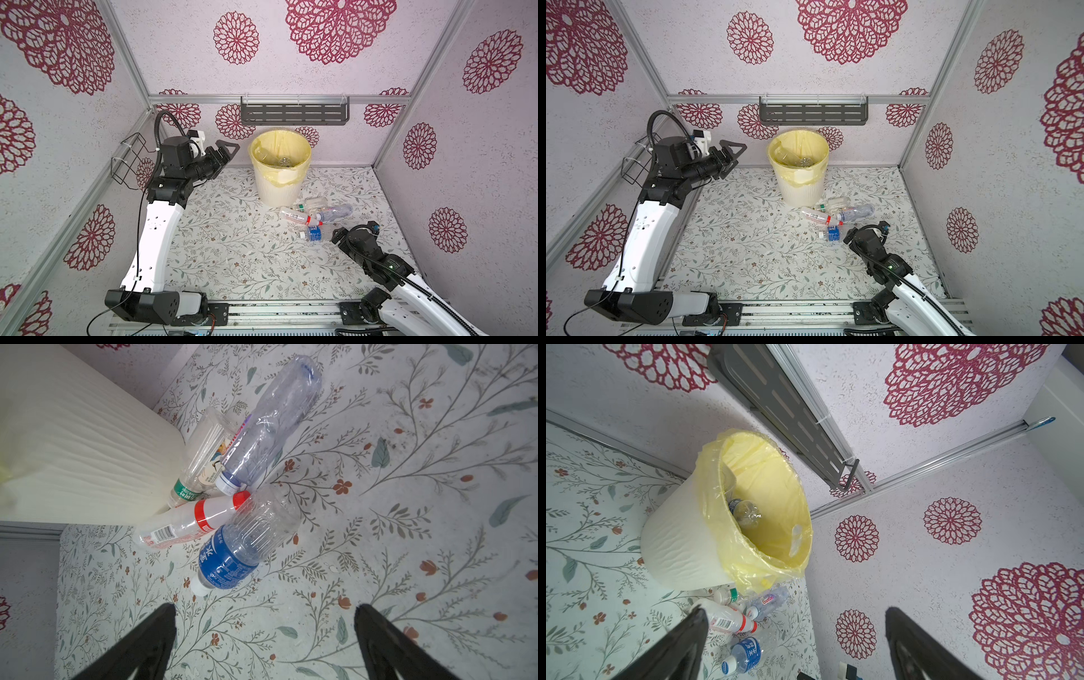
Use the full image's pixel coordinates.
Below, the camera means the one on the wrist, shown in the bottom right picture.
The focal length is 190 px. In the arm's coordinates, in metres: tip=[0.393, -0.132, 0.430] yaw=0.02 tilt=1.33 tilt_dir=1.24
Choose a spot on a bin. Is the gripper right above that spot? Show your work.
Bin: pixel (682, 536)
Where the gripper would land: (570, 657)
Error right in the picture ≈ 0.023 m
Error up in the picture ≈ 0.149 m
Picture right, in the arm's axes = (cos(yaw), sin(yaw)) = (cos(0.02), sin(0.02)) = (1.000, 0.020)
Picture up, in the arm's axes = (-sin(yaw), cos(yaw)) = (-0.020, 1.000)
Move = error right · picture right + error up · picture up = 0.023 · (1.000, 0.020) + 0.149 · (-0.020, 1.000) = (0.020, 0.149) m
Target = tip + move = (0.393, -0.132) + (0.020, 0.149) = (0.413, 0.017) m
Length of the move = √(0.020² + 0.149²) = 0.150 m
Lined up (within 0.02 m)? 0.150 ≥ 0.02, so no
